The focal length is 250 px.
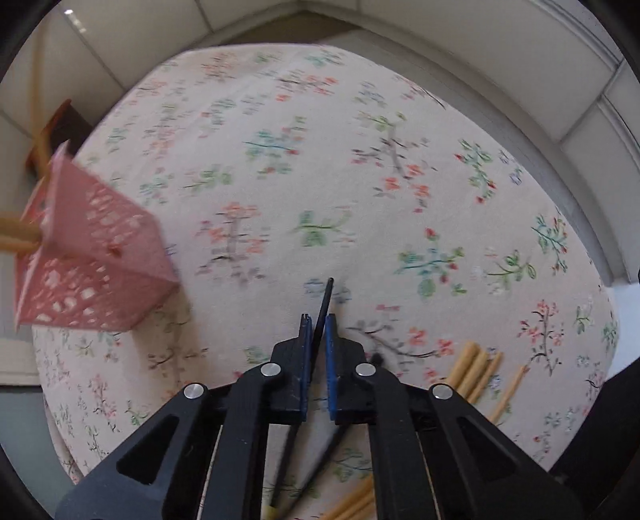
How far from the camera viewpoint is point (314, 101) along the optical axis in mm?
166

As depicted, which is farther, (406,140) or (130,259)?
(406,140)

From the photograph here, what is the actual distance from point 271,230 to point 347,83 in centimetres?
14.5

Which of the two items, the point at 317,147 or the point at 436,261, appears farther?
the point at 317,147

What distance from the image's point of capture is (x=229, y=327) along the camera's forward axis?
0.132 meters

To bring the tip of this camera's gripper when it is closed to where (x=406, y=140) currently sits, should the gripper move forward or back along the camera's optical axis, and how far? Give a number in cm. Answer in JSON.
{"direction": "forward", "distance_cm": 1.9}

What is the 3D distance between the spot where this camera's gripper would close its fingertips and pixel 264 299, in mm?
34

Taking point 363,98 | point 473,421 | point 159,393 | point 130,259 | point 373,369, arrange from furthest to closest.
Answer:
1. point 363,98
2. point 159,393
3. point 130,259
4. point 373,369
5. point 473,421

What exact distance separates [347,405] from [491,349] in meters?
0.103

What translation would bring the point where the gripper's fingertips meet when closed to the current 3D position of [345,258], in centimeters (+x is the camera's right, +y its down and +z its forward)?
(1.4, -3.7, 0.4)

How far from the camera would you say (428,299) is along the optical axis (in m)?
0.125

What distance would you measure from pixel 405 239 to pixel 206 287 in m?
0.121

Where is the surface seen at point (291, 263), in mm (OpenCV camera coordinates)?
(-16, 1, 137)

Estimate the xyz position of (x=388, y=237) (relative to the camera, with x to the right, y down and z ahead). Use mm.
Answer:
(38, -14, 135)

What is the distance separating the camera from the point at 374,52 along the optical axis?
54.1 centimetres

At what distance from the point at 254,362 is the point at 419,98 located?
22.7 cm

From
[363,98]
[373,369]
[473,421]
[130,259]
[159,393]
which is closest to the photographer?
[473,421]

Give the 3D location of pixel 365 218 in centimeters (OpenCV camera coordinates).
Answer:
(2.6, -2.5, 13.9)

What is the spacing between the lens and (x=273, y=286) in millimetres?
135

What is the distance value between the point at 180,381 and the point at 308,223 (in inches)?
5.12

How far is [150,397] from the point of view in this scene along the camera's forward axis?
125 mm

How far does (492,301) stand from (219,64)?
1.093 ft

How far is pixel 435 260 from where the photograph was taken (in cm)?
12.9

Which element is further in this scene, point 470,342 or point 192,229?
point 192,229

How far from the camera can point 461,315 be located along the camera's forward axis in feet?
0.395

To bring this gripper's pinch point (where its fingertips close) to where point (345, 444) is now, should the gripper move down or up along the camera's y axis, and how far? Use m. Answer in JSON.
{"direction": "down", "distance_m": 0.068}

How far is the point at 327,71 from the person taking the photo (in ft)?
0.577
